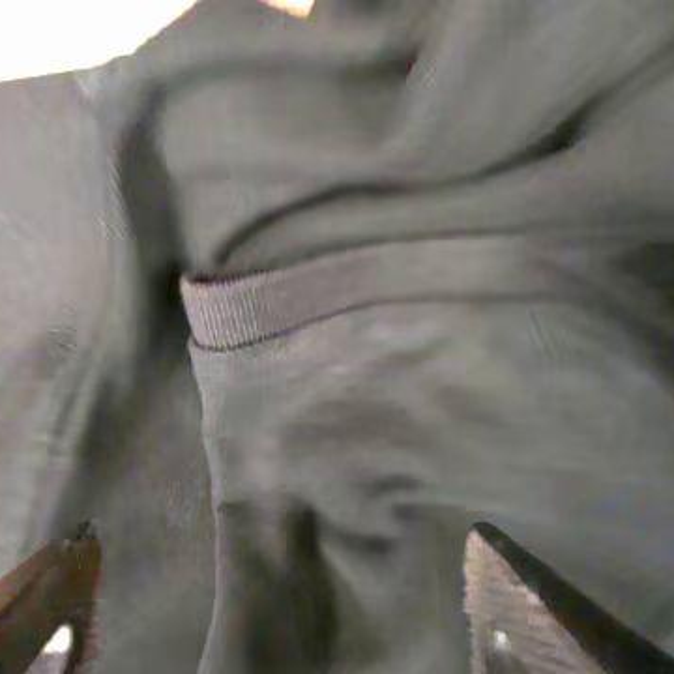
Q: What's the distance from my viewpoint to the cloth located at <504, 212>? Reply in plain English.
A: Its depth is about 5.9 inches.
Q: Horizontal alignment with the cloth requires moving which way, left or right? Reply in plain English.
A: Right, judging by the image.
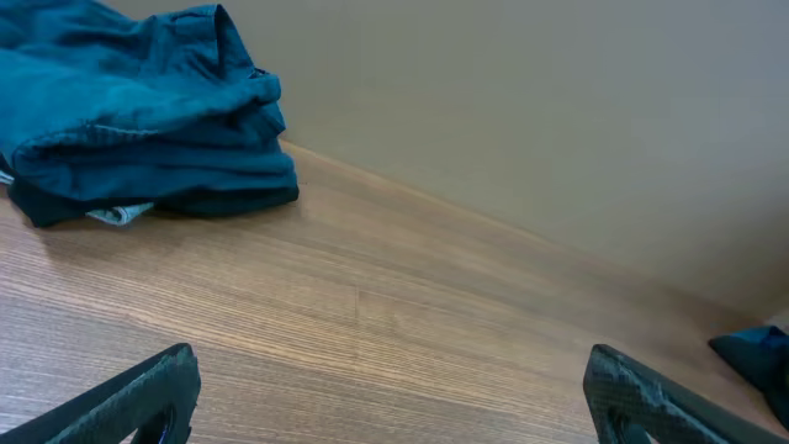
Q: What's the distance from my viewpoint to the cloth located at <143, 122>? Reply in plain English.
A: Its depth is about 11.2 inches.
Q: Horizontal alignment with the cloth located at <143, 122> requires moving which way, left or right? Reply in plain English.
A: Left, judging by the image.
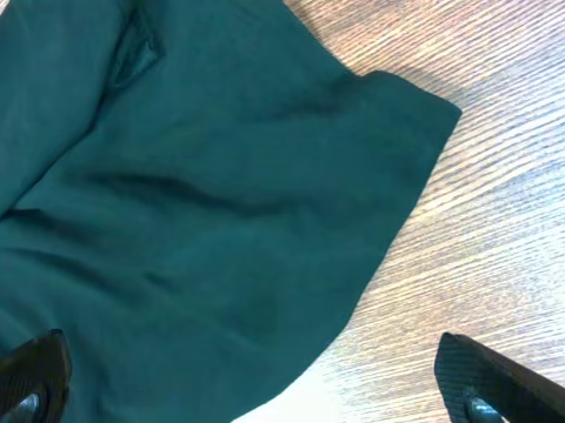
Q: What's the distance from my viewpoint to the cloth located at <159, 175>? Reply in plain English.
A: Its depth is about 8.9 inches.
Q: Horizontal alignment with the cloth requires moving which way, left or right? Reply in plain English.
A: Left, judging by the image.
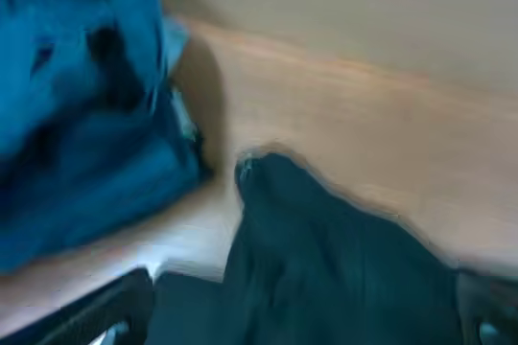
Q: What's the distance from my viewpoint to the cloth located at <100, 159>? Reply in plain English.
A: Its depth is about 7.8 inches.
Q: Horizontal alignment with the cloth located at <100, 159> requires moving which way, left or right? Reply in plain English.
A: Left, judging by the image.
